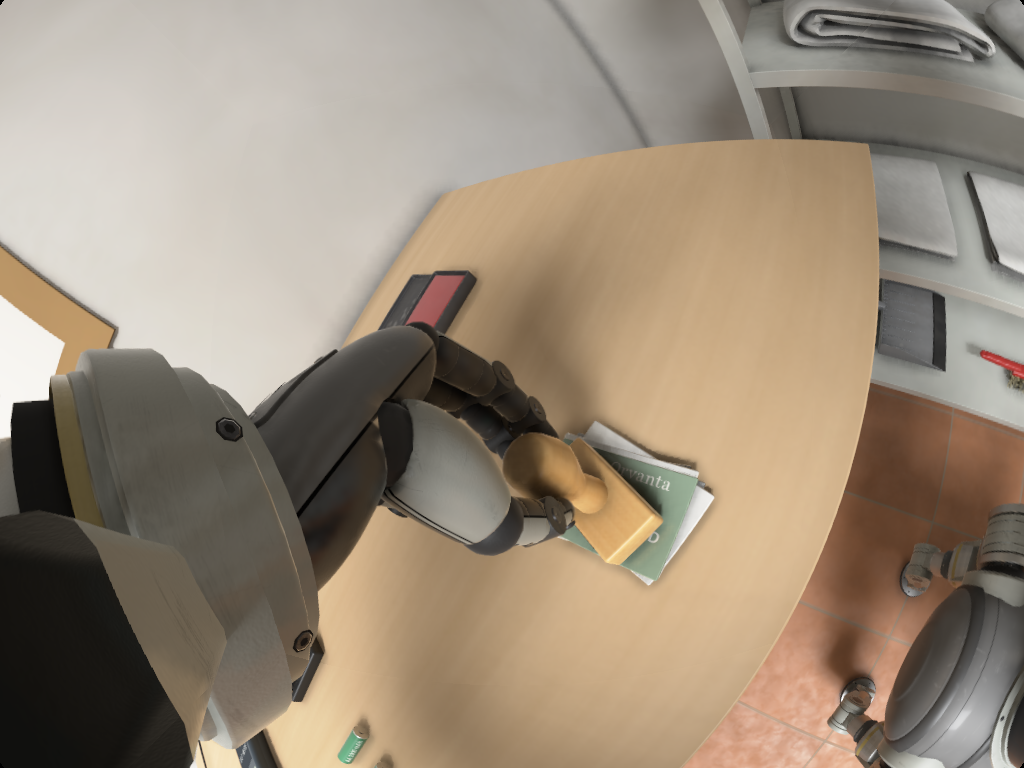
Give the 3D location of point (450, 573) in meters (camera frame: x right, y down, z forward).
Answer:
(-0.043, 0.131, 0.242)

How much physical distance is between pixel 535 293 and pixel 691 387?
0.17 meters

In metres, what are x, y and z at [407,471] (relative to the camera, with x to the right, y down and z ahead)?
(-0.021, 0.018, 0.074)

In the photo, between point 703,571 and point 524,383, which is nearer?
point 703,571

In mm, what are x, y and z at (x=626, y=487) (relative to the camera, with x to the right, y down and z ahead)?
(53, 48, 168)

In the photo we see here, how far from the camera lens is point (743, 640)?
12.3 cm

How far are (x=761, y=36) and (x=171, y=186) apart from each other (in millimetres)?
882

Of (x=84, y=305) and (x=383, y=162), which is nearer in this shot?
(x=84, y=305)

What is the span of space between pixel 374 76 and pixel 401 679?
77.2 centimetres

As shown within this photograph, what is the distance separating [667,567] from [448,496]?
14.0cm

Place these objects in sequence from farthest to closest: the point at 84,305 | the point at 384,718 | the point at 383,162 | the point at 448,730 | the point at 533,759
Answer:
the point at 383,162, the point at 84,305, the point at 384,718, the point at 448,730, the point at 533,759

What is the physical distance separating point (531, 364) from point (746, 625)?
0.22m

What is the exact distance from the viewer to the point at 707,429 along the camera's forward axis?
0.600 feet

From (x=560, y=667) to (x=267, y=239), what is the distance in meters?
0.58

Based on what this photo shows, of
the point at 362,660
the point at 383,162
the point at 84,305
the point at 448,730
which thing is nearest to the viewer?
the point at 448,730

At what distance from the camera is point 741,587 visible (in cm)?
13.7

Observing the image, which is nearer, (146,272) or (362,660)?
(362,660)

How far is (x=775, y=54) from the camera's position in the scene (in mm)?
290

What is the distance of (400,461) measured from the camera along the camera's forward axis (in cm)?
7.4

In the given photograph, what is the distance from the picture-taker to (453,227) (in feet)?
1.63

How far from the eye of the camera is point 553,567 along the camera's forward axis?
0.659ft

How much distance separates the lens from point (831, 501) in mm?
127

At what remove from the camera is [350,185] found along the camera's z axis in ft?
1.63
